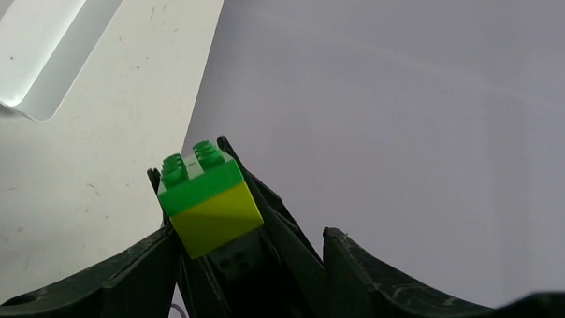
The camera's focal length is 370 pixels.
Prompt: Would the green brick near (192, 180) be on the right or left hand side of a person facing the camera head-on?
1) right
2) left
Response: 1

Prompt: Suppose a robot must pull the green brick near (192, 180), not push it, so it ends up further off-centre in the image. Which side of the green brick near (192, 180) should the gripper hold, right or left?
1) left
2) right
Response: 1

